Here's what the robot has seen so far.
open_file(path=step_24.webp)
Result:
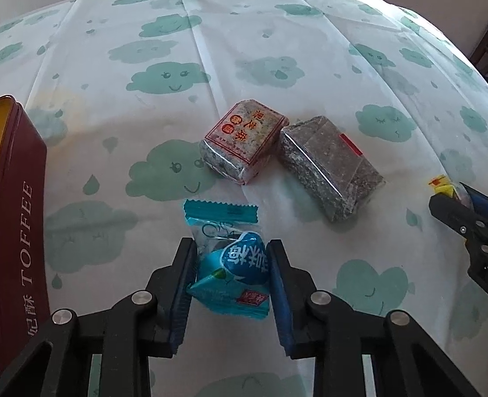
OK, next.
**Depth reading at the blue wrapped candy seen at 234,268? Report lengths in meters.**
0.099

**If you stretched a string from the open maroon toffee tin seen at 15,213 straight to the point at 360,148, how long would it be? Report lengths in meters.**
0.227

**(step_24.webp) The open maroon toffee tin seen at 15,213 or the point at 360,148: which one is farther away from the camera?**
point at 360,148

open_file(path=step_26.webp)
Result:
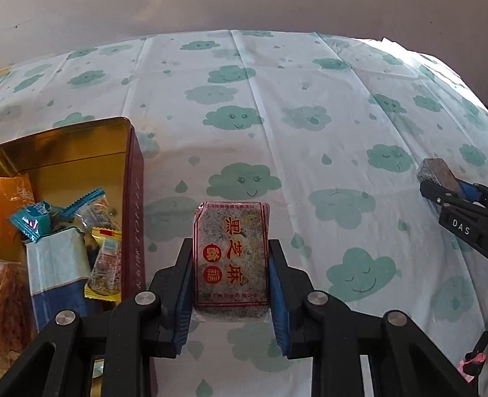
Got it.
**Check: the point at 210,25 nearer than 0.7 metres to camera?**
no

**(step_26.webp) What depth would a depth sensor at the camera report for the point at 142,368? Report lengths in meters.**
0.050

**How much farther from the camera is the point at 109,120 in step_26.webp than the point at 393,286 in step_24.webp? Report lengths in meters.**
0.077

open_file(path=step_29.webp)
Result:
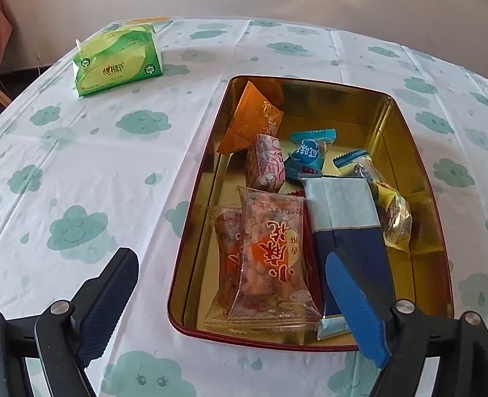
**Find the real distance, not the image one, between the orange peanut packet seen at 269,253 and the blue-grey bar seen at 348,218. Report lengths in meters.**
0.066

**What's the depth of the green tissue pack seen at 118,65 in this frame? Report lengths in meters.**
0.309

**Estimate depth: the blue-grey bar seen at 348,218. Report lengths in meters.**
0.183

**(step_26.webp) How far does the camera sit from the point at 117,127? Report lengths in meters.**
0.228

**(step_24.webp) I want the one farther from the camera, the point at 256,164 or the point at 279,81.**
point at 279,81

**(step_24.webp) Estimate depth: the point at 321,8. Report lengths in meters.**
0.313

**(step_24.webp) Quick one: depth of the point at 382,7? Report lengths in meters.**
0.365

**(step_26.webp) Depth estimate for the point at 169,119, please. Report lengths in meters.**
0.295

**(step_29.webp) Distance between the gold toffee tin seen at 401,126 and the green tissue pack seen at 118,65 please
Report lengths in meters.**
0.354

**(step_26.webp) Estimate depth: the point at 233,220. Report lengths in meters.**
0.109

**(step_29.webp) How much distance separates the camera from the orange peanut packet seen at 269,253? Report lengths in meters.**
0.159

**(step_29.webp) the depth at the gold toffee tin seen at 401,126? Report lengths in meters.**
0.220

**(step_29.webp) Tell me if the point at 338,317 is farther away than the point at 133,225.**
no

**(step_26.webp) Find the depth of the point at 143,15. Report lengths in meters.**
0.883

